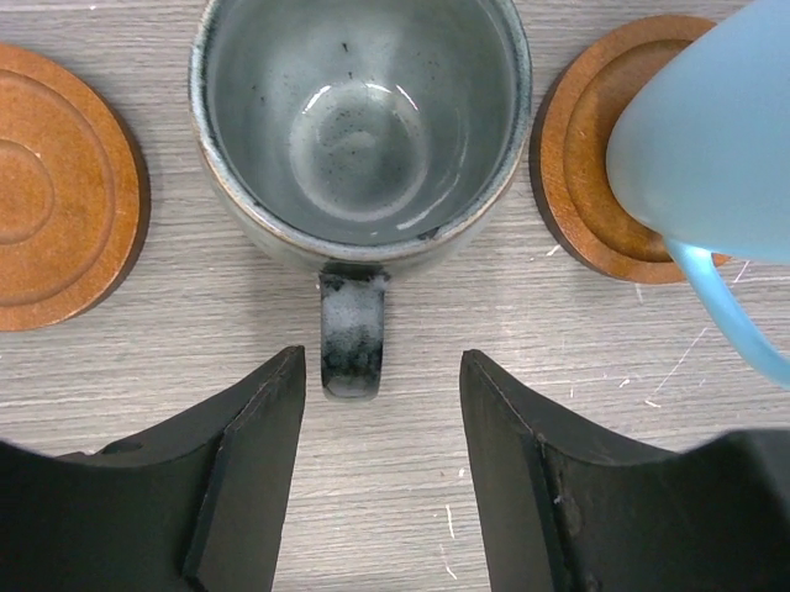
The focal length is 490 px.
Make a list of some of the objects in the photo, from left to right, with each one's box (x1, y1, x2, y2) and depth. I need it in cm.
- round wooden coaster: [0, 44, 149, 331]; 18.9 cm
- gray ceramic mug: [189, 0, 531, 398]; 19.1 cm
- round wooden coaster: [531, 16, 713, 284]; 19.7 cm
- light blue mug: [606, 0, 790, 387]; 13.6 cm

